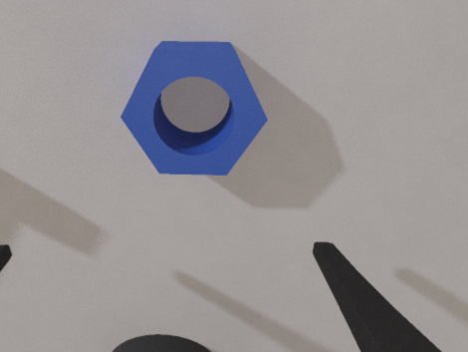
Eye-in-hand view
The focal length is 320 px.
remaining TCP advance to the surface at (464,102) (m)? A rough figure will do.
Around 0.02 meters forward.

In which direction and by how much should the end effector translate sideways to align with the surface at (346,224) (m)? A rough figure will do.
0.06 meters to the right.

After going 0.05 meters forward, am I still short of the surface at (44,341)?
no

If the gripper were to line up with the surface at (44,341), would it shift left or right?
Looks like left.

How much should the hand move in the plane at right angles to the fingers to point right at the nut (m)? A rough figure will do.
That's 0.01 meters to the right and 0.03 meters up.

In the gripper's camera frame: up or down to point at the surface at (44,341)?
Direction: down.

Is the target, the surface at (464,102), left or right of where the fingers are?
My answer: right.

